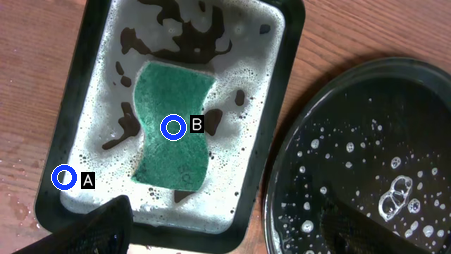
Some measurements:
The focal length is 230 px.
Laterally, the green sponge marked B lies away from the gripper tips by 5.1cm to the left.
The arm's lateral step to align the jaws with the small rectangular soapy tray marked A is 15.1cm to the left.
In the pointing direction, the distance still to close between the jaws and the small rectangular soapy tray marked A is 9.8cm.
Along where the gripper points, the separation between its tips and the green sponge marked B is 12.4cm.
